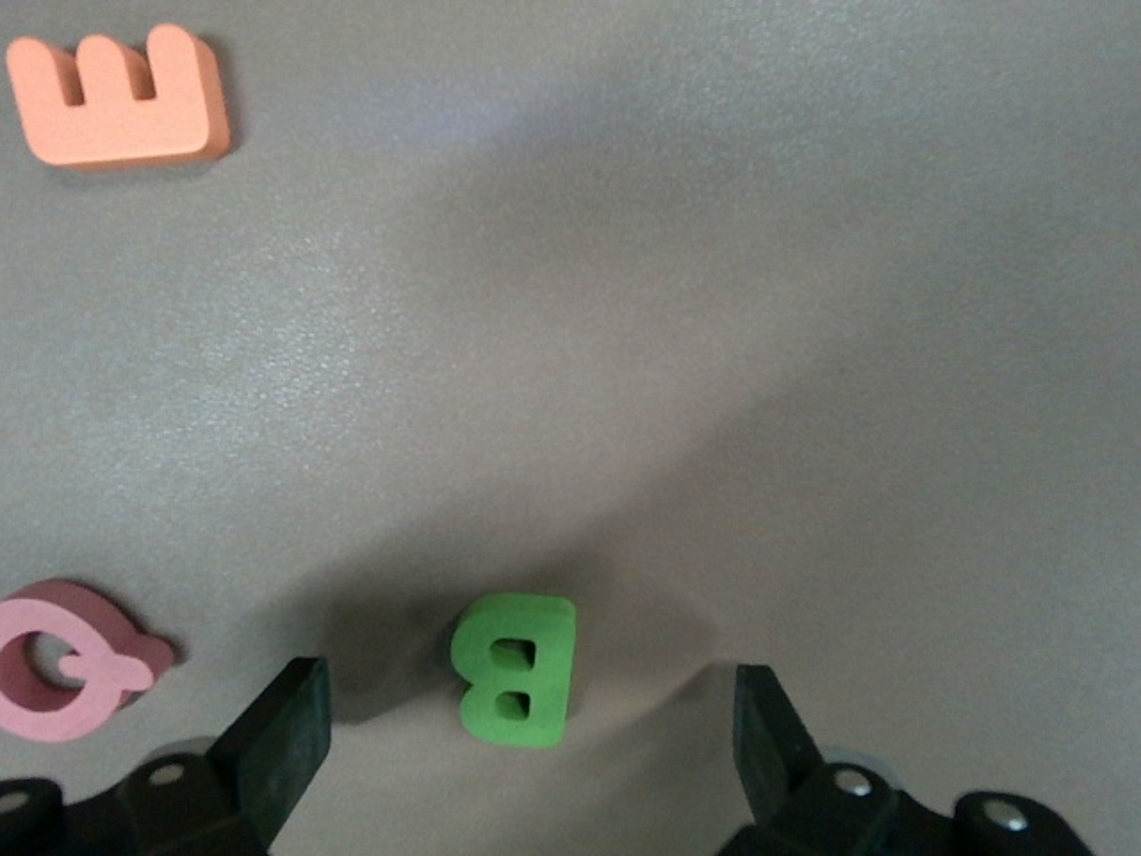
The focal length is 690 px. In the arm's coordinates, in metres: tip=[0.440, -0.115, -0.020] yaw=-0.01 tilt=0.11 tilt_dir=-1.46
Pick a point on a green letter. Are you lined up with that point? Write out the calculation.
Green letter: at (512, 642)
Where the gripper would land: (532, 697)
Gap right in the image: about -0.002 m
Gap up in the image: about 0.022 m
Image right, in the arm's axes = (cos(yaw), sin(yaw)) = (cos(-0.01), sin(-0.01)) = (1.000, -0.010)
Image up, in the arm's axes = (-sin(yaw), cos(yaw)) = (0.010, 1.000)
Move = gap right * image right + gap up * image up = -0.002 * (1.000, -0.010) + 0.022 * (0.010, 1.000) = (-0.002, 0.022) m
Target = tip + move = (0.440, -0.115) + (-0.002, 0.022) = (0.438, -0.093) m
Length of the move = sqrt((-0.002)^2 + 0.022^2) = 0.022 m
Lined up (within 0.02 m)? 0.022 >= 0.02, so no
